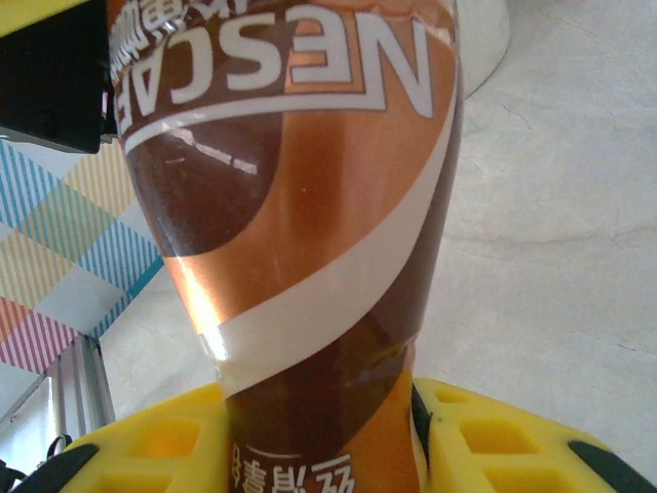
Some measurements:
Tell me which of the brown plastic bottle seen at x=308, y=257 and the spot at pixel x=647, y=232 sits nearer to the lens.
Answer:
brown plastic bottle seen at x=308, y=257
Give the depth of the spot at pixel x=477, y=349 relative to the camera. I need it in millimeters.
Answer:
262
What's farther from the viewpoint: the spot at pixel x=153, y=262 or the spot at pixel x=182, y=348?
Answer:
spot at pixel x=153, y=262
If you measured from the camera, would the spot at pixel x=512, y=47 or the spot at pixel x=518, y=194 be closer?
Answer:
spot at pixel x=518, y=194
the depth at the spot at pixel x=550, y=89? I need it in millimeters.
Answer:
355
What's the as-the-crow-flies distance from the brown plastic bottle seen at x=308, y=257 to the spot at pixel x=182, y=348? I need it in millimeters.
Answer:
433
